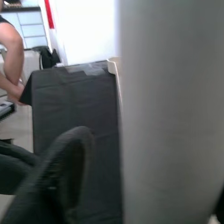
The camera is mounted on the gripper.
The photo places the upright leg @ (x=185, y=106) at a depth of 43 mm.
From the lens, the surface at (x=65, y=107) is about 382 mm away.
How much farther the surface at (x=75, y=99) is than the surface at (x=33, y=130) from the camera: 87 mm.
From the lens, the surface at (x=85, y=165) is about 89 mm away.
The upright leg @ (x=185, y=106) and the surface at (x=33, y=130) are 319 mm apart.
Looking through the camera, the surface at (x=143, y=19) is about 40 mm away.
